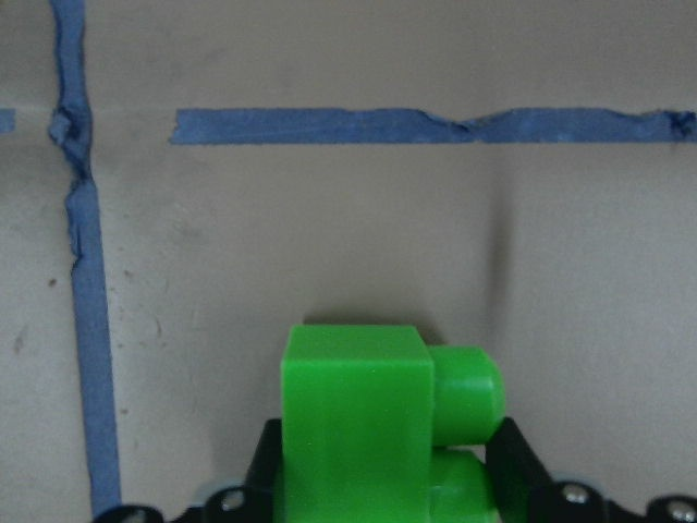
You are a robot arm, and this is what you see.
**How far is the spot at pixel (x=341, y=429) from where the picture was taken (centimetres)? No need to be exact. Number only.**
13

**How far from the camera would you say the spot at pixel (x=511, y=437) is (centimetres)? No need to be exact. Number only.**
14

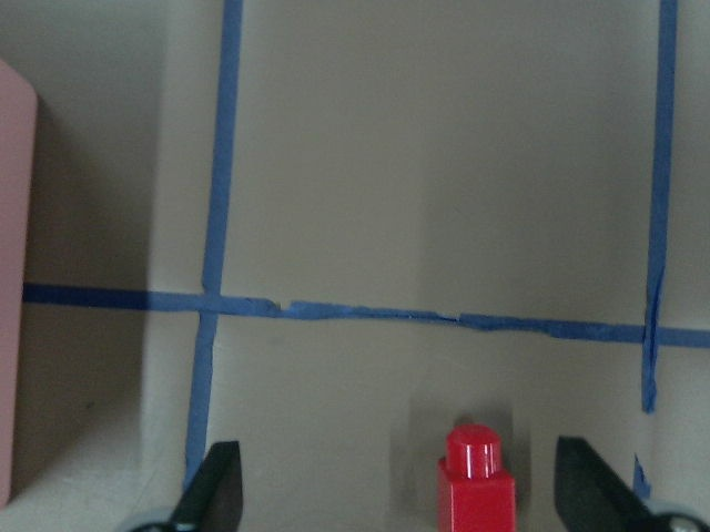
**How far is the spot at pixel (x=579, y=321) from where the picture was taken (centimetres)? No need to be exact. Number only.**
28

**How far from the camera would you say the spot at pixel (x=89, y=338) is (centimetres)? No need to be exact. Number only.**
26

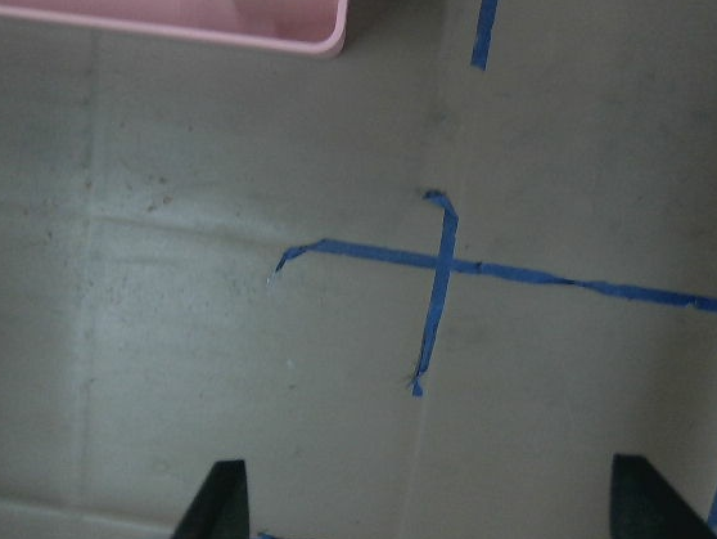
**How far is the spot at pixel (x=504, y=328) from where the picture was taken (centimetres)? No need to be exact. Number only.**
43

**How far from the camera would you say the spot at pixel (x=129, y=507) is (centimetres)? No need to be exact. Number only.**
47

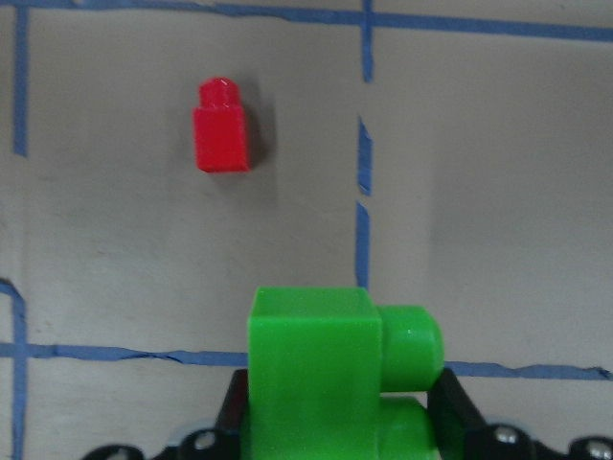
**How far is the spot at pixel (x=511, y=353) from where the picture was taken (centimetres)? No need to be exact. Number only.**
32

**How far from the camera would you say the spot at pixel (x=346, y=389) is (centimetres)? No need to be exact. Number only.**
13

